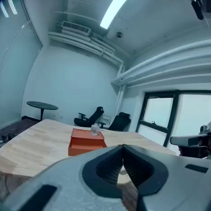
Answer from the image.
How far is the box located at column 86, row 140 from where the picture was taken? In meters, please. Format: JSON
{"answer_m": 0.47}
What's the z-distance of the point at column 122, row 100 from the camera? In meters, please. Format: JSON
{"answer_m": 2.50}
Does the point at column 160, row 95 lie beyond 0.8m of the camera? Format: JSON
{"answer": true}
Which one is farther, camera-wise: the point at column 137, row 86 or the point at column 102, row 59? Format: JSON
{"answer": "point at column 102, row 59"}
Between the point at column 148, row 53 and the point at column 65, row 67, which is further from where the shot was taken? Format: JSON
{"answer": "point at column 65, row 67"}
